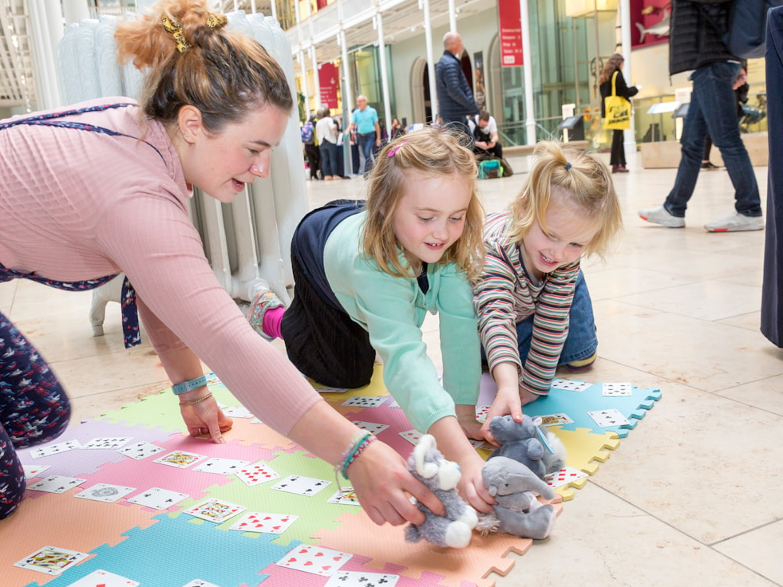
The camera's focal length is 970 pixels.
<question>Is the separation between the playing card at <51, 560> and the camera under 2 meters? Return a boolean.</question>
<answer>true</answer>
<question>Checking: how far is the grey plush mouse toy at <447, 495> from my camera right now? Round it.</question>
<answer>1.1 meters</answer>
<question>Need depth of the spot at pixel <417, 247> from the camera. Round it.</question>
<answer>1.4 meters</answer>
